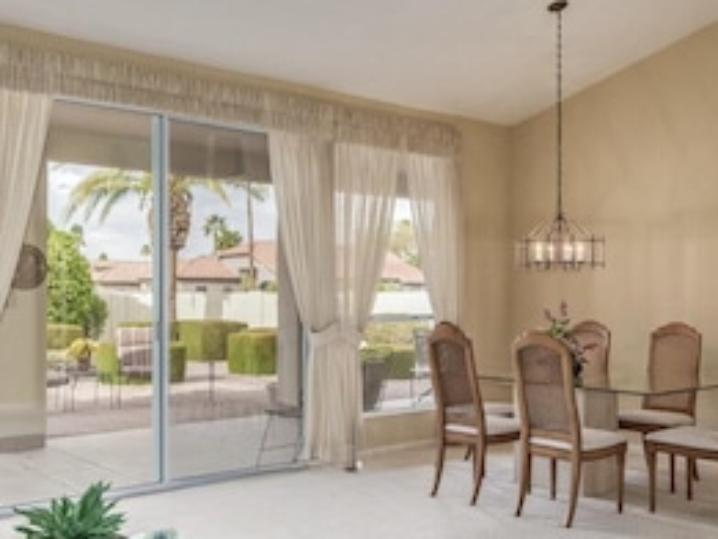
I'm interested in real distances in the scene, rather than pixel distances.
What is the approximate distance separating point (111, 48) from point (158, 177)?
793 millimetres

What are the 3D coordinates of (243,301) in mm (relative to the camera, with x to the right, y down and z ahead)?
(-781, 223, 5521)

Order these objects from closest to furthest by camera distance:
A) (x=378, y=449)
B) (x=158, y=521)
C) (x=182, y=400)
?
(x=158, y=521), (x=182, y=400), (x=378, y=449)

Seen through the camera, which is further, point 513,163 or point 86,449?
point 513,163

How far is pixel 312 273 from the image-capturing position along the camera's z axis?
5.73 meters

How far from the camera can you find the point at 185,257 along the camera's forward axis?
5226 mm

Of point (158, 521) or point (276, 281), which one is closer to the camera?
point (158, 521)

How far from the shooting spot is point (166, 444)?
5126mm

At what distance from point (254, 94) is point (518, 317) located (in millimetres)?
3011

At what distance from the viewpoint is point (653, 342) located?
553cm

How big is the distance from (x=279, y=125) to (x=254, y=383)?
176 cm

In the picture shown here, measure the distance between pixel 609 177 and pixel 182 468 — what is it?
386 centimetres

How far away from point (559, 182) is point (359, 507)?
3148mm

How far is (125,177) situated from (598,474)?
133 inches

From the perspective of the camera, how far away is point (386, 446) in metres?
6.31

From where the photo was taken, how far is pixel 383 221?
20.0ft

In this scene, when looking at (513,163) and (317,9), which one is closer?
(317,9)

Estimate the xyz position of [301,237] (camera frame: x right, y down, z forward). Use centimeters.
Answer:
(-40, -21, 567)

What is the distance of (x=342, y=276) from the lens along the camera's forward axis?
5.92 metres

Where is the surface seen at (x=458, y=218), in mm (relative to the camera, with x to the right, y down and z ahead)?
(792, -395, 6611)

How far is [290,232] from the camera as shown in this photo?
5.62 meters

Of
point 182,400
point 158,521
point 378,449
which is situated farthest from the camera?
point 378,449

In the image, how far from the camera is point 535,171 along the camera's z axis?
22.8 ft
